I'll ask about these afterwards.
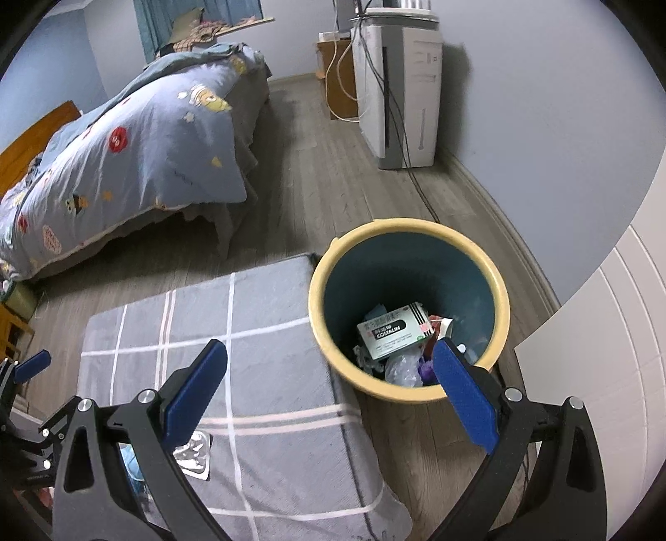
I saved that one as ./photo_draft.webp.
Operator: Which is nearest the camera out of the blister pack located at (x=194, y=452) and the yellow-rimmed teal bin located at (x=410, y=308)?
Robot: the blister pack
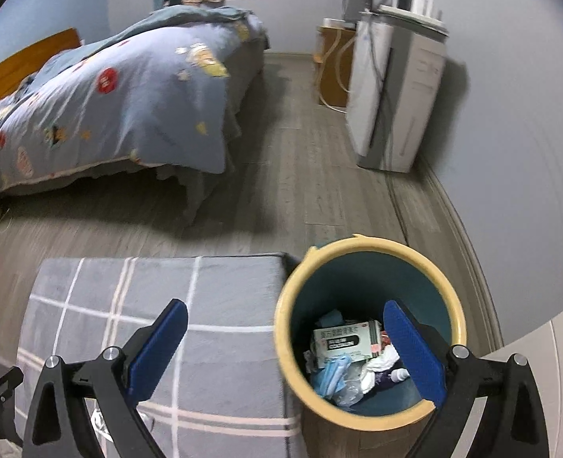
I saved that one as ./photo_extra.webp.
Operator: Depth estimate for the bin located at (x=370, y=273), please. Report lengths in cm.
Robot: 36.6 cm
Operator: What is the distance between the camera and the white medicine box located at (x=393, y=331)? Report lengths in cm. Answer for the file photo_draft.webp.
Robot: 42.7 cm
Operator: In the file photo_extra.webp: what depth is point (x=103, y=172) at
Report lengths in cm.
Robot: 65.4 cm
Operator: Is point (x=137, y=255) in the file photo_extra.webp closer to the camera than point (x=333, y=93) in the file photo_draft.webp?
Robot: yep
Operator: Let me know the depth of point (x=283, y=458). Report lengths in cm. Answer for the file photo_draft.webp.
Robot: 22.7 cm
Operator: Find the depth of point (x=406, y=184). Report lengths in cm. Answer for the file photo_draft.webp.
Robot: 86.2 cm
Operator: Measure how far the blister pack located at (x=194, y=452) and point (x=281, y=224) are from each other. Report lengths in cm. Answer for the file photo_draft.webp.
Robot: 68.2 cm
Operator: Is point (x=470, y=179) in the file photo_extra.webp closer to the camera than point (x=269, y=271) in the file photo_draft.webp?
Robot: nope
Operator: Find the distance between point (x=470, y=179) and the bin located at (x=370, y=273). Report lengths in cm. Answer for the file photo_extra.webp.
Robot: 53.7 cm
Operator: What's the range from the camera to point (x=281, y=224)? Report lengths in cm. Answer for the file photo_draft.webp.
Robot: 79.6 cm
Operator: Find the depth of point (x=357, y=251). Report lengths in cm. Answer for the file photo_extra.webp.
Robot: 33.6 cm
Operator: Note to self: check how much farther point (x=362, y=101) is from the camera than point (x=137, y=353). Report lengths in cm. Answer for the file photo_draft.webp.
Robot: 59.0 cm
